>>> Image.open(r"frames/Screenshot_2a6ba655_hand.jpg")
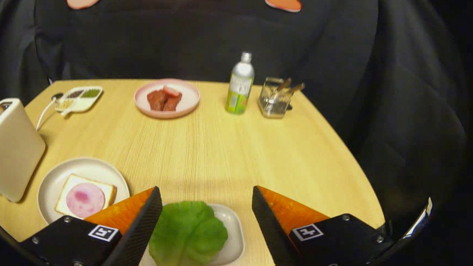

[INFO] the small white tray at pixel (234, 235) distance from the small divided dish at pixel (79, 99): 60.3 centimeters
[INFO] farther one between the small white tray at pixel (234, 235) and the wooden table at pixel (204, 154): The wooden table
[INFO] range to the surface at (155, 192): 12.9 centimeters
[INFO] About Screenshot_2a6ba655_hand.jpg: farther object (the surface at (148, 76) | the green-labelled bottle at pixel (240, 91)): The surface at (148, 76)
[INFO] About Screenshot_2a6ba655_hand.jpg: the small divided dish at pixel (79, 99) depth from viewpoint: 40.2 centimeters
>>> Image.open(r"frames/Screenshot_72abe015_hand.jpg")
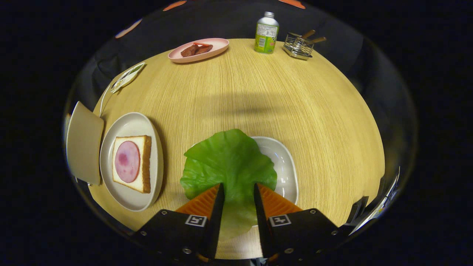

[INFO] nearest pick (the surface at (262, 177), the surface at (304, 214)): The surface at (304, 214)
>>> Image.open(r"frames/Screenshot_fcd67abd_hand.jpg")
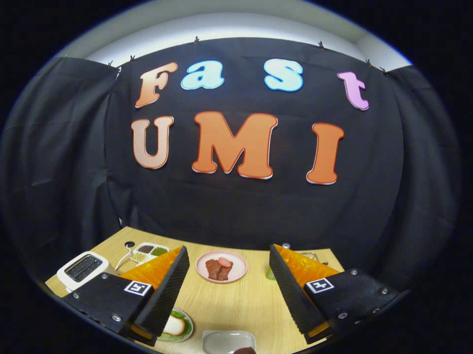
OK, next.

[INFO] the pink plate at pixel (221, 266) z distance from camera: 49.9 centimeters
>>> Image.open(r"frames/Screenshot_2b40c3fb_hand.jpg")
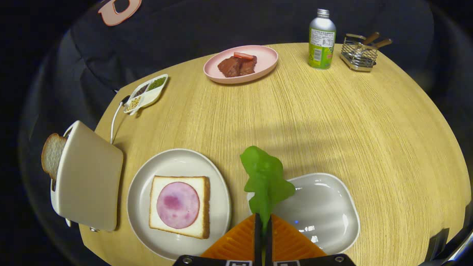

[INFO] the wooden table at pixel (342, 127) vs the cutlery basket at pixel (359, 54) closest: The wooden table
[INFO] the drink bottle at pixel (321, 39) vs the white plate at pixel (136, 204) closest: The white plate
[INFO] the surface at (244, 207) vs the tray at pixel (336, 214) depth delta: 5.1 centimeters
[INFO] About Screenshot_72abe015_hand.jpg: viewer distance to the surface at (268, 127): 17.8 centimeters
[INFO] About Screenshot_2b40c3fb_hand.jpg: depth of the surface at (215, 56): 46.9 centimeters
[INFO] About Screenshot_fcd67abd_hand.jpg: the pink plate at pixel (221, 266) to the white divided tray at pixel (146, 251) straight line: 33.6 centimeters
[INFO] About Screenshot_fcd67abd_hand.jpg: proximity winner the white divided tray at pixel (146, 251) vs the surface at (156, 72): The white divided tray at pixel (146, 251)
